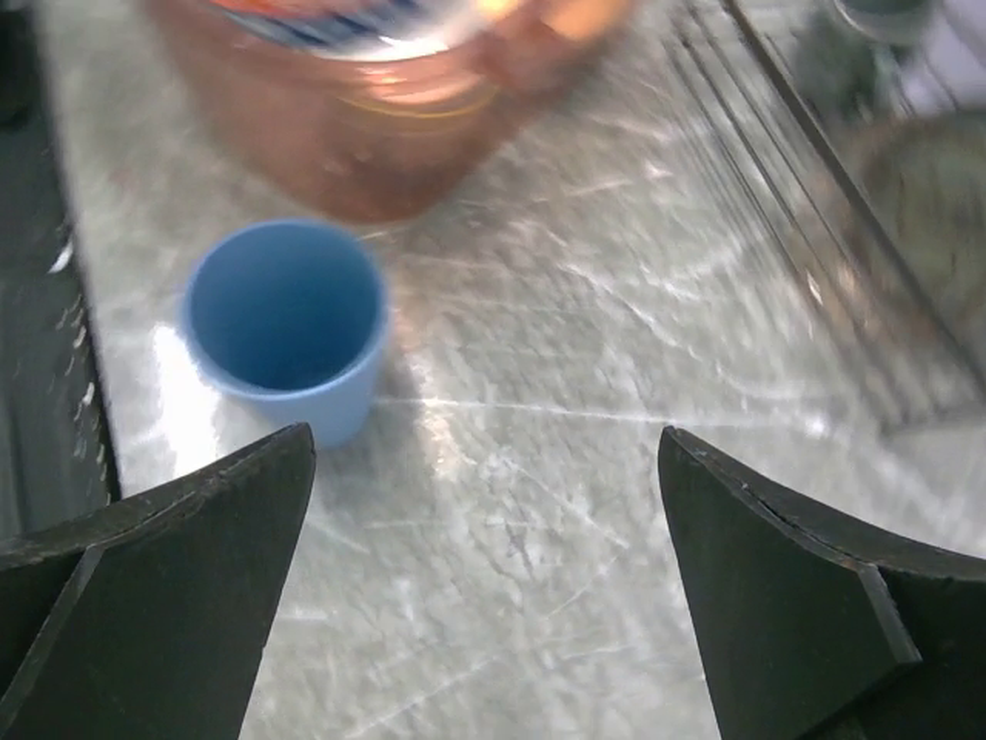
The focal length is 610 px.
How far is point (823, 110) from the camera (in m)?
0.51
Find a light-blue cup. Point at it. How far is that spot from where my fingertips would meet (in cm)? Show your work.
Where the fingertips would meet: at (482, 442), depth ≈ 14.9 cm
Light-blue cup: at (285, 301), depth ≈ 31.3 cm
Forward = object depth - fingertip depth = 31.3 - 14.9 = 16.4 cm
Right of the fingertips ≈ -10.8 cm
Down from the fingertips ≈ -5.2 cm
Distance = √(forward² + right² + down²) = √(16.4² + (-10.8)² + (-5.2)²) = 20.3 cm
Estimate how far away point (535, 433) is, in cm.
38.9
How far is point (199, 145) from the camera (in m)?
0.43
